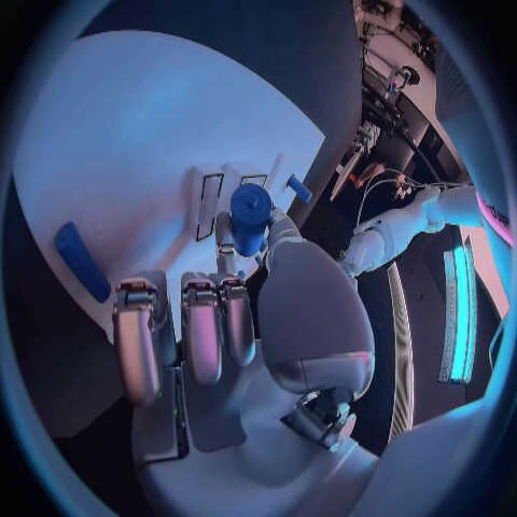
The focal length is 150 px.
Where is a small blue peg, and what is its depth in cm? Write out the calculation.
Pixel: (298, 191)
Edge pixels: (288, 178), (310, 199)
Size in the image = sqrt((310 - 288)**2 + (199 - 178)**2) = 30 px
Physical size ~ 4.4 cm
Distance from the camera = focal length * physical size / size in the image = 150 * 4.4 / 30 = 22.0 cm
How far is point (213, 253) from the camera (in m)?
0.20
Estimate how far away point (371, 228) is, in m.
0.33
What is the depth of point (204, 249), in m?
0.17
